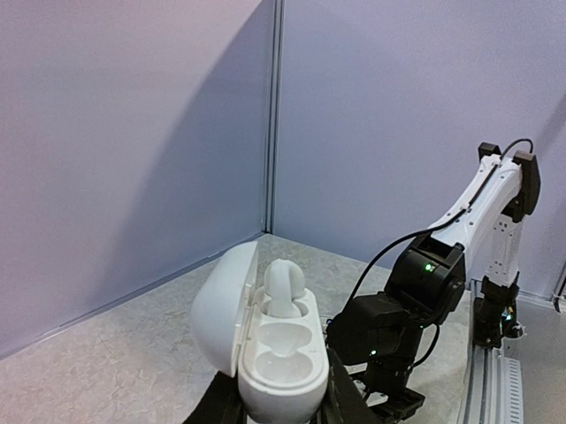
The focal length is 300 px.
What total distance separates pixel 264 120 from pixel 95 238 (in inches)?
26.24

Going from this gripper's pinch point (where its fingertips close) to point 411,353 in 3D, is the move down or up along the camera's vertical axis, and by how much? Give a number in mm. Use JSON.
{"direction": "down", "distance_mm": 117}

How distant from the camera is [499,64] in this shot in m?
0.59

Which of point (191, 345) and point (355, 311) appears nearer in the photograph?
point (355, 311)

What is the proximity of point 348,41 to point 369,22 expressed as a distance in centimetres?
9.2

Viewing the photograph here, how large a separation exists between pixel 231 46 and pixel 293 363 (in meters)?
0.89

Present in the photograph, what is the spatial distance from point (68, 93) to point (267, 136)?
68.5 cm

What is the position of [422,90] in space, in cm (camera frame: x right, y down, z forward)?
(39.5, -32.7, 73.2)

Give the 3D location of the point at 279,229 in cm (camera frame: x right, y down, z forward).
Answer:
(-0.6, 8.1, 112.2)

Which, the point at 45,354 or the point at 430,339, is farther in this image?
the point at 430,339

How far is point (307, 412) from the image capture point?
6.3cm

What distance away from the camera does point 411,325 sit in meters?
0.29

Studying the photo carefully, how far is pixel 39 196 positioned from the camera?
44.2 centimetres

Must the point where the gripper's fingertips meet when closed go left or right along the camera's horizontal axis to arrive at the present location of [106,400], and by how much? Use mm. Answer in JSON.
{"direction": "left", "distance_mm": 277}

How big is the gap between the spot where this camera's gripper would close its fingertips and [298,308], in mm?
20

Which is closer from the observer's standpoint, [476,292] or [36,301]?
[36,301]

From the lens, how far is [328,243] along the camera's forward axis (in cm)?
101.4

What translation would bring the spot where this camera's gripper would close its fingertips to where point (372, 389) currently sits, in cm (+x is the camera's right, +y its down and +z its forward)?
(10.9, 16.5, 20.9)

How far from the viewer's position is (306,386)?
0.06 meters

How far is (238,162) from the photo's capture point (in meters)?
0.93

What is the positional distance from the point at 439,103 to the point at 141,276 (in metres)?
0.91

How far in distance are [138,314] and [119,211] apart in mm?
233

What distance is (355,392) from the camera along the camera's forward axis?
0.222 ft

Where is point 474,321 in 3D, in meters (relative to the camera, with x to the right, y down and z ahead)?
(0.461, 0.271, 0.578)

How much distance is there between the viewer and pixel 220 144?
0.84m

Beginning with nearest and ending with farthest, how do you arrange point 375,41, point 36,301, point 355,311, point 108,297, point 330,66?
point 355,311 < point 36,301 < point 108,297 < point 375,41 < point 330,66

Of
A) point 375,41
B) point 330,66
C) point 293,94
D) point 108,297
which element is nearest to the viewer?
point 108,297
